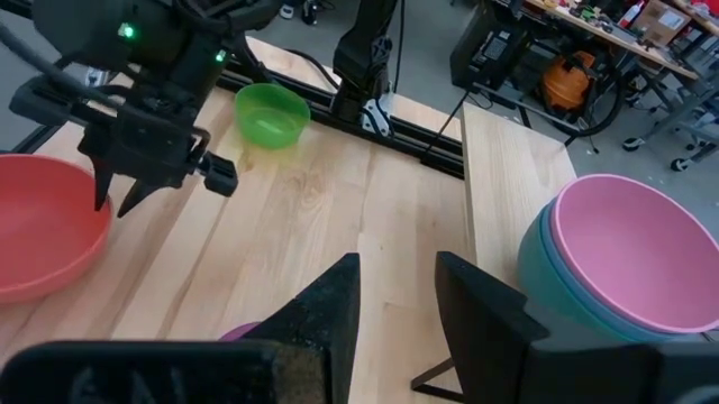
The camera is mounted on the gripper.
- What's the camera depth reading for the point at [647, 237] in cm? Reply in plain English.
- The depth is 34.9 centimeters.
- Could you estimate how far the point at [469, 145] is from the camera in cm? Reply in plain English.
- Roughly 51.1 centimeters.
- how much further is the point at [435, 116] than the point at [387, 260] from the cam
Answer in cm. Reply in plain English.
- 26.2 centimeters behind.
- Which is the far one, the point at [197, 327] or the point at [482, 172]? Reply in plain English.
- The point at [482, 172] is further.
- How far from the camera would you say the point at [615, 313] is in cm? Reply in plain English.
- The depth is 27.3 centimeters.
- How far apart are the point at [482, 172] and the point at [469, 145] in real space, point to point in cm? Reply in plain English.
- Estimated: 5.0 centimeters.
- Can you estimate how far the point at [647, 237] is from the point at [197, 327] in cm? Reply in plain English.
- It's about 46.4 centimeters.
